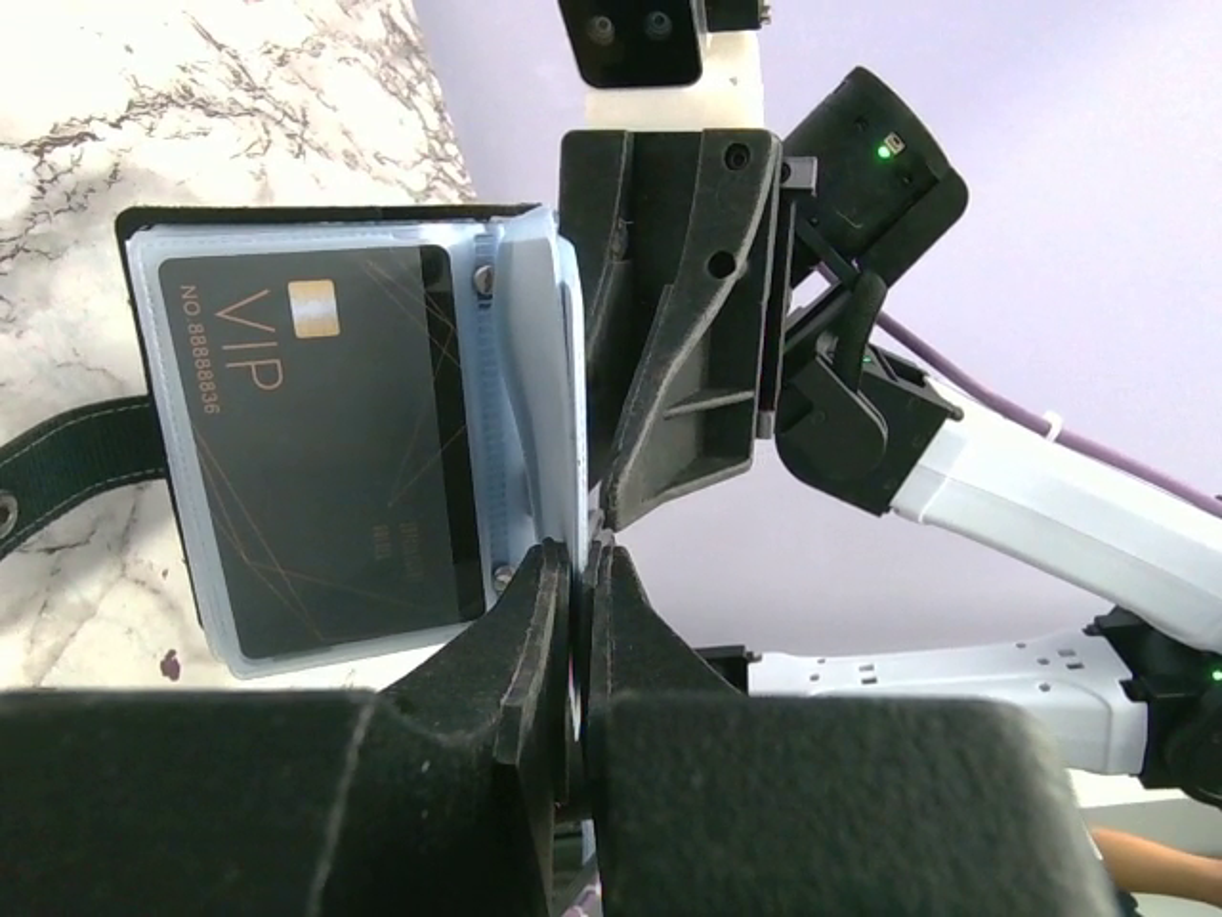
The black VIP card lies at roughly 149 millimeters from the camera.
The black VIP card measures 53 millimeters across.
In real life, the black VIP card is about 84 millimeters long.
